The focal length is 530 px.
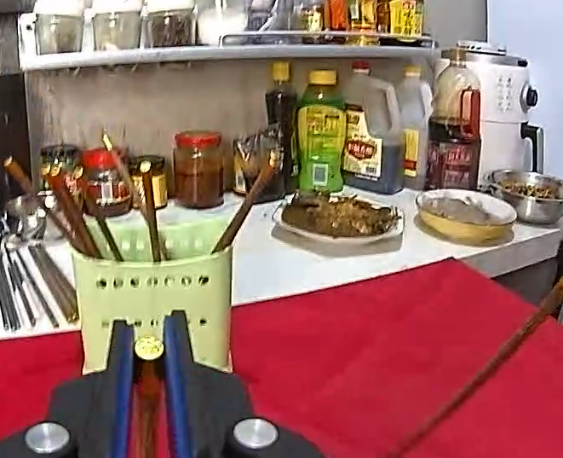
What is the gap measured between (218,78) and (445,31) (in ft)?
1.975

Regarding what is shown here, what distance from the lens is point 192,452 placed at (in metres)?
0.080

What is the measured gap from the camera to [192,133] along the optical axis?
36.64 inches

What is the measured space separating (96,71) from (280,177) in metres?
0.397

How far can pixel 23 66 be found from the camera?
26.83 inches

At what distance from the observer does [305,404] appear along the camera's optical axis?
45.5 cm

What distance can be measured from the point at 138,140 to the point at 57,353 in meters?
0.536

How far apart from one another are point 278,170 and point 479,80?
44.3 centimetres

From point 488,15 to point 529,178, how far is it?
45.6 centimetres

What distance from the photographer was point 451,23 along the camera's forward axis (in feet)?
3.857

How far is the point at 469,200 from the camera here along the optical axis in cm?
91.8

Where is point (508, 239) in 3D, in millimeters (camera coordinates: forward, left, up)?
(857, -402, -20)

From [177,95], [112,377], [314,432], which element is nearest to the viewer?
[112,377]

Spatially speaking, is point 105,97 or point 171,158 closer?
point 105,97

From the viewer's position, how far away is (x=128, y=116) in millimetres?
912

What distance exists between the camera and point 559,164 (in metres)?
1.096

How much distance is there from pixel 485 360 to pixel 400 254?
28.3cm

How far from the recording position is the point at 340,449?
0.404 metres

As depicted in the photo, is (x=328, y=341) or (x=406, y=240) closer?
(x=328, y=341)

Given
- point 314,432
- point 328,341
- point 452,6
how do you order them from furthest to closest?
point 452,6 → point 328,341 → point 314,432

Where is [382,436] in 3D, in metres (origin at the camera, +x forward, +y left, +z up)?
(0.419, -0.093, -0.173)

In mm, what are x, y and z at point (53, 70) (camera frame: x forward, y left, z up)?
(823, 389, 280)

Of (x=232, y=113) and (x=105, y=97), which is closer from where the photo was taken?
(x=105, y=97)
